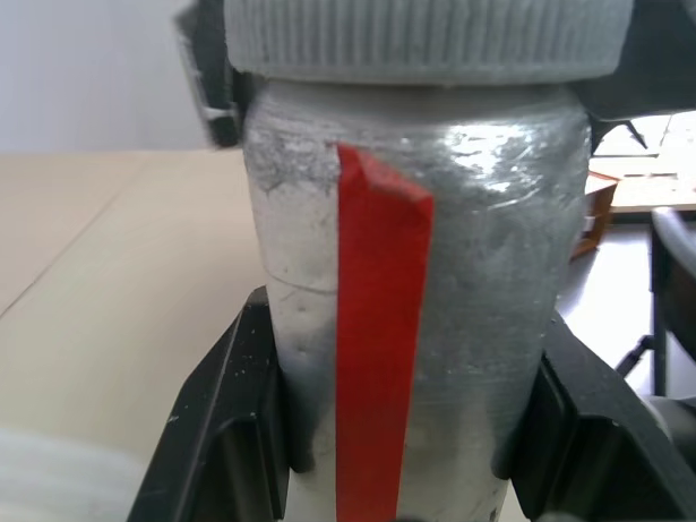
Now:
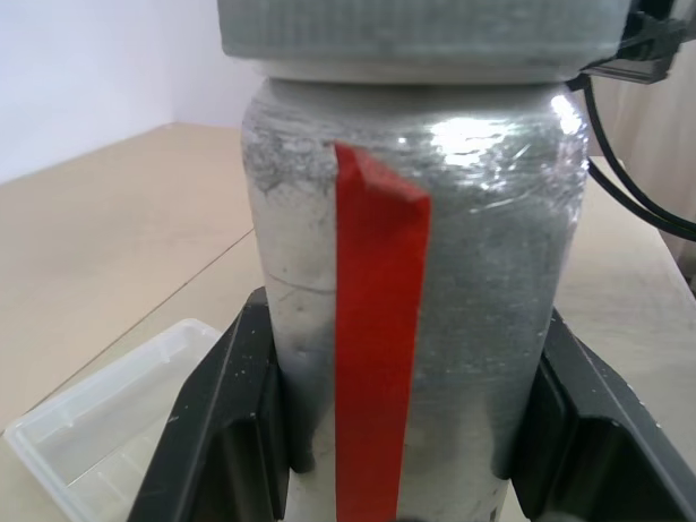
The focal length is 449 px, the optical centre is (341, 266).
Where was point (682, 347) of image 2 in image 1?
hidden
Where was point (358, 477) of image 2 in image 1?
on the gripper
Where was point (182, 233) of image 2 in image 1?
out of view
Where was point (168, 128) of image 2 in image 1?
out of view
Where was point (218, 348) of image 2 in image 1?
on the gripper
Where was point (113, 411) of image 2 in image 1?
out of view
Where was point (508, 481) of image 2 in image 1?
on the gripper
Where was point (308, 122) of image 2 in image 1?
moved
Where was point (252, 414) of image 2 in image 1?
on the gripper
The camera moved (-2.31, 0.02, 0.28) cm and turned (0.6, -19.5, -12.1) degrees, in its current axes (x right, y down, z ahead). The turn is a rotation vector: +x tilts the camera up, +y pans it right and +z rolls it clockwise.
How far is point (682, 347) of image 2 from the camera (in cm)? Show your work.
Same point in image 1: hidden, so can't triangulate
Depth: about 29.3 cm
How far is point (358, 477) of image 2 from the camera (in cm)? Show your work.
Same point in image 1: it moves with the camera, so can't triangulate
Depth: about 6.7 cm
